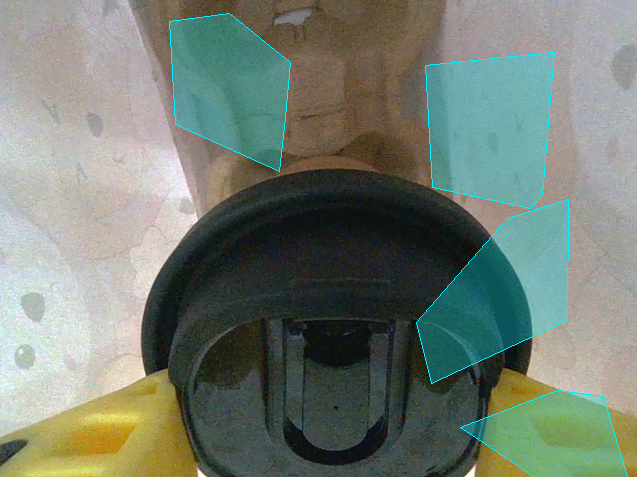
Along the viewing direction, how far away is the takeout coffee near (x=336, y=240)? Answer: Roughly 3.0 inches.
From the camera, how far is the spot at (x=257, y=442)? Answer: Maybe 3.2 inches.
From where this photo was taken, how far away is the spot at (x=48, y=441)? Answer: Maybe 2.5 inches.
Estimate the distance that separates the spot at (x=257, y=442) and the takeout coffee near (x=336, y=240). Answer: I get 1.7 inches.
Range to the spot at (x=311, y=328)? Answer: Estimated at 2.9 inches.
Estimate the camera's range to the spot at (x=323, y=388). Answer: Depth: 3.1 inches.
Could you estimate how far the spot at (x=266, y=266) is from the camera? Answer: 2.9 inches from the camera.
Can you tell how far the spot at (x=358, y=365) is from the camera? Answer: I'd say 3.0 inches.
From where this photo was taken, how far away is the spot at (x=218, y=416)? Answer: 3.1 inches, roughly.
